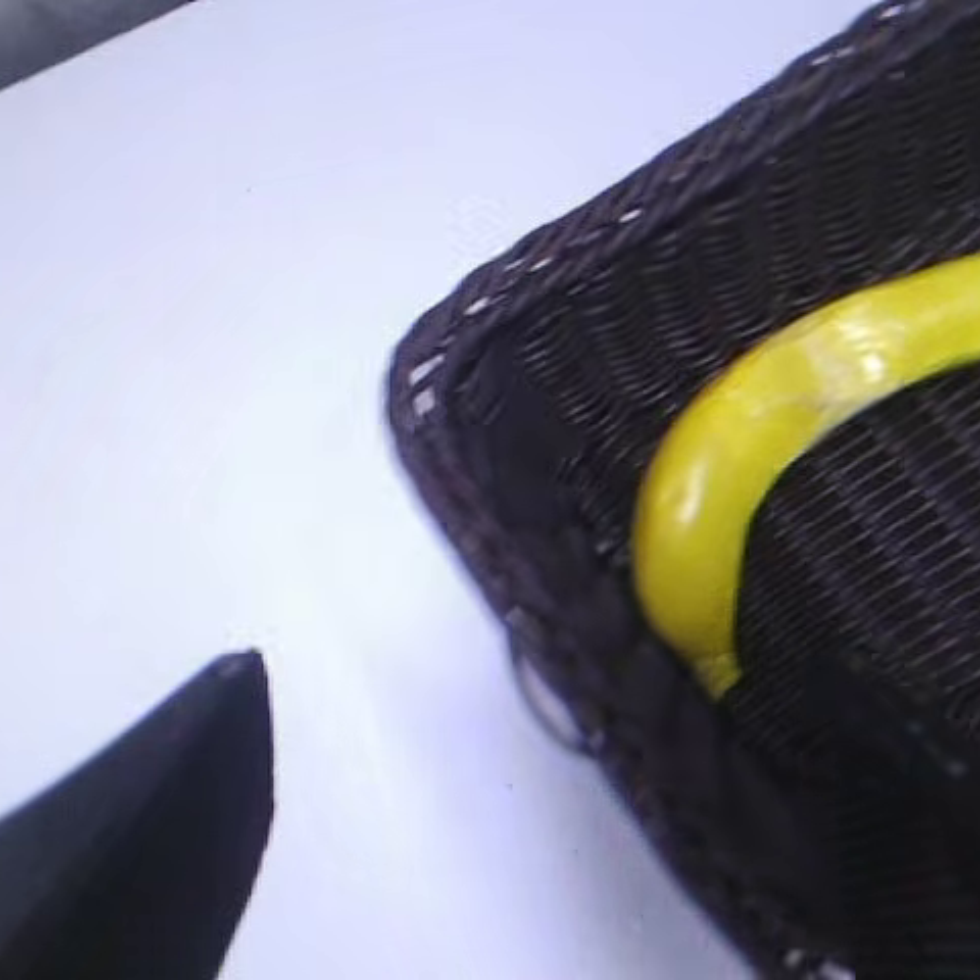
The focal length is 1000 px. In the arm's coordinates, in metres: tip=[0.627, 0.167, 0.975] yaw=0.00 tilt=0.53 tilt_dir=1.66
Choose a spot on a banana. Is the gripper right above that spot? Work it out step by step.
Banana: at (942, 317)
Going straight down, the gripper lands at: (553, 687)
Gap right in the picture ≈ 0.111 m
Gap up in the picture ≈ 0.105 m
Picture right, in the arm's axes = (cos(yaw), sin(yaw)) = (cos(0.00), sin(0.00)) = (1.000, 0.000)
Picture up, in the arm's axes = (-sin(yaw), cos(yaw)) = (0.000, 1.000)
Move = gap right × picture right + gap up × picture up = 0.111 × (1.000, 0.000) + 0.105 × (0.000, 1.000) = (0.111, 0.105) m
Target = tip + move = (0.627, 0.167) + (0.111, 0.105) = (0.738, 0.272) m
Distance to move = √(0.111² + 0.105²) = 0.153 m
Lined up (within 0.02 m)? 0.153 ≥ 0.02, so no
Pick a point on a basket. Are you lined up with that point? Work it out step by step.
Basket: at (968, 540)
Going straight down, the gripper lands at: (553, 687)
Gap right in the picture ≈ 0.125 m
Gap up in the picture ≈ 0.043 m
Picture right, in the arm's axes = (cos(yaw), sin(yaw)) = (cos(0.00), sin(0.00)) = (1.000, 0.000)
Picture up, in the arm's axes = (-sin(yaw), cos(yaw)) = (0.000, 1.000)
Move = gap right × picture right + gap up × picture up = 0.125 × (1.000, 0.000) + 0.043 × (0.000, 1.000) = (0.125, 0.043) m
Target = tip + move = (0.627, 0.167) + (0.125, 0.043) = (0.752, 0.210) m
Distance to move = √(0.125² + 0.043²) = 0.132 m
Lined up (within 0.02 m)? 0.132 ≥ 0.02, so no
